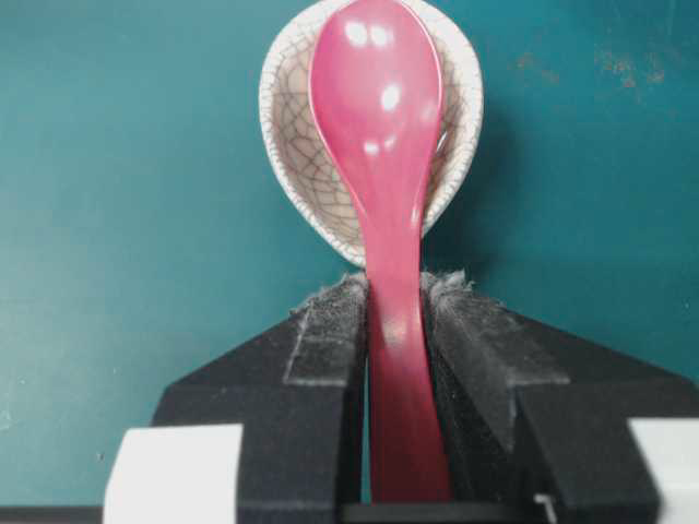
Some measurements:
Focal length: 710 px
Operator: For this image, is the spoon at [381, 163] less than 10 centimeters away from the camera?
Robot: no
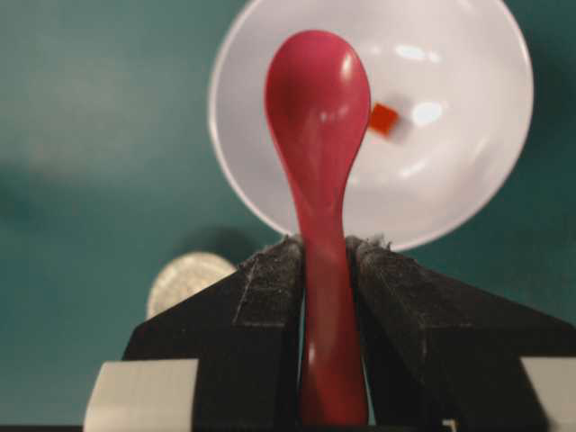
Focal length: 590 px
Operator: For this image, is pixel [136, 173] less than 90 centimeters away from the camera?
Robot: yes
